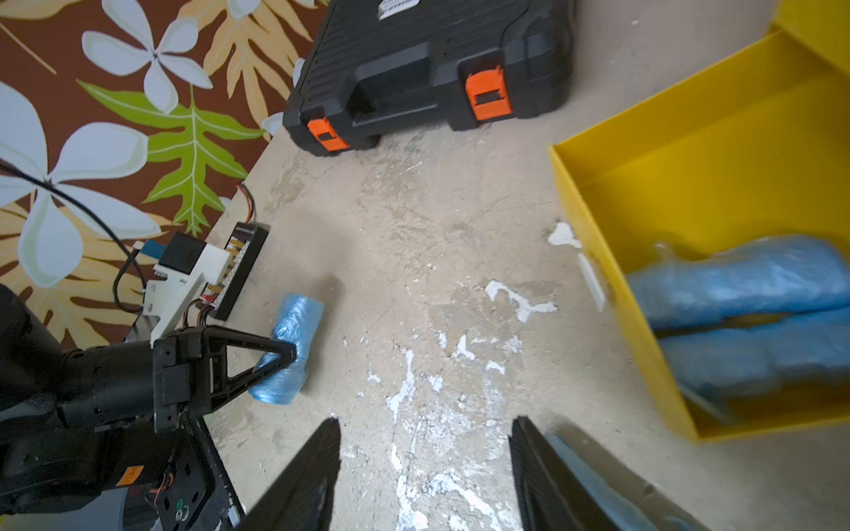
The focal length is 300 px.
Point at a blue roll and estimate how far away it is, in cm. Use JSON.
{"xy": [733, 288], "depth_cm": 16.7}
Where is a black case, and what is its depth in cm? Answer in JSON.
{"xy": [385, 72], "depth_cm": 35.0}
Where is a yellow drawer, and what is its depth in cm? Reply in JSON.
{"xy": [718, 167], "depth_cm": 21.8}
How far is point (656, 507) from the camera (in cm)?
17.7
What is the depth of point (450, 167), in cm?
34.3
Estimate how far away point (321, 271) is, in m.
0.380
